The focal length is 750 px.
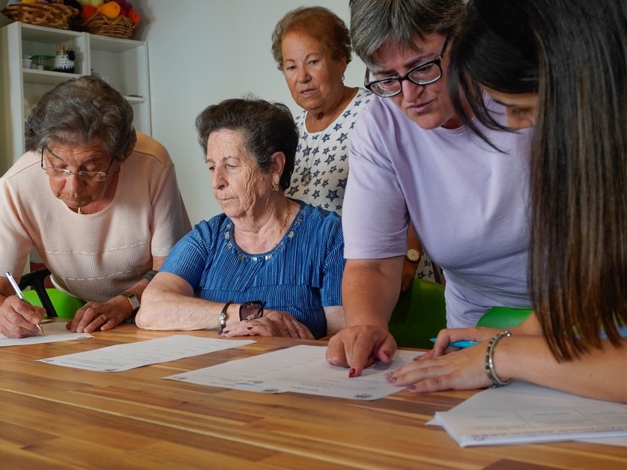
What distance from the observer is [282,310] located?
1.96 meters

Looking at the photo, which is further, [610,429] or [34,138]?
[34,138]

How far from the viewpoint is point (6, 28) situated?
4.74 meters

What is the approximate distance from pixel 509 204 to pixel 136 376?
79 cm

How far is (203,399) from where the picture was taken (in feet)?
3.48

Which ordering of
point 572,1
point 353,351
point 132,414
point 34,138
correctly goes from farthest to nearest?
point 34,138, point 353,351, point 132,414, point 572,1

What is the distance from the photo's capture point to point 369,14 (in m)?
1.40

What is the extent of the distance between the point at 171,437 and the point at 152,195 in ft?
5.43

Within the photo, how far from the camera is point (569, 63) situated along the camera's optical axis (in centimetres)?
82

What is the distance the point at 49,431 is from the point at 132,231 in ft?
5.02

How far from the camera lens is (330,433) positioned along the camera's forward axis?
0.87m

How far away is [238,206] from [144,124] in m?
3.73

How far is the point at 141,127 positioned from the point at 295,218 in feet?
12.3

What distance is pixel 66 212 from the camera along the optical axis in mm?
2383

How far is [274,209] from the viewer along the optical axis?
2.14m

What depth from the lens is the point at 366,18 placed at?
1.40 metres

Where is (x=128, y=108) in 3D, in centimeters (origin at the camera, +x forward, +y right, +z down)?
(233, -58, -40)

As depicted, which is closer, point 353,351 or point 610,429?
point 610,429

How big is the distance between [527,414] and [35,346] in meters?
1.16

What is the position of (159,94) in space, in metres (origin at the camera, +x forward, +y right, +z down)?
(5.55, -1.15, -1.05)

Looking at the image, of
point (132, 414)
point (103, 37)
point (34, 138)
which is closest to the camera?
point (132, 414)

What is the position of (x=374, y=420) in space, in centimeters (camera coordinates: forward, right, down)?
(93, 8, 23)

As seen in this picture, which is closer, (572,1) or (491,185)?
(572,1)
